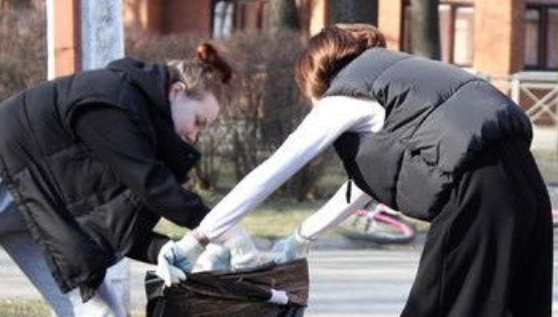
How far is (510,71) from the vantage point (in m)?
40.9

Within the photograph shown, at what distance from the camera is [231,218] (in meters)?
6.16

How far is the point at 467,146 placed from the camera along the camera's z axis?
5.86 meters

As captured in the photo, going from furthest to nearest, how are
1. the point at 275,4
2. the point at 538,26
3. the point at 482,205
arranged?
the point at 538,26, the point at 275,4, the point at 482,205

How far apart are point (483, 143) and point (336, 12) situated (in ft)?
59.2

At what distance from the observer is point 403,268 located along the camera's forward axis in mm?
15790

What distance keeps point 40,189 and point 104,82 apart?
43 cm

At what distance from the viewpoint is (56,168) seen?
654 centimetres

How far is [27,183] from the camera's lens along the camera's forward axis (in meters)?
6.57

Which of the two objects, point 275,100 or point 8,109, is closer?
point 8,109

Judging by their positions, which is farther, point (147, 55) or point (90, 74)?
point (147, 55)

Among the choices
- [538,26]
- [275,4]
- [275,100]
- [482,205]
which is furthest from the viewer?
[538,26]

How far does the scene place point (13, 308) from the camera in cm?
1086

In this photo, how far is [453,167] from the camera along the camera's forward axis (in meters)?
5.88

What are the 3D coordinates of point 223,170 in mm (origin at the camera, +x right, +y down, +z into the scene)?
(-601, 129, 20811)

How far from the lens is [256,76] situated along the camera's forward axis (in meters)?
20.0

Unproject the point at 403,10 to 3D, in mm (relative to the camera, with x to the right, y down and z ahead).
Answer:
(2673, -3170, 41576)

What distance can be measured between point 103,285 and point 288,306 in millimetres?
720

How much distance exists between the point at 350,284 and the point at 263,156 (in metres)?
6.26

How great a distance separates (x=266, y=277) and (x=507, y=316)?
855mm

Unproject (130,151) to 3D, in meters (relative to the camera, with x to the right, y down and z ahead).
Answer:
(-0.49, -0.02, 6.34)

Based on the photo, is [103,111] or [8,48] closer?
[103,111]

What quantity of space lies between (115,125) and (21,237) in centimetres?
77
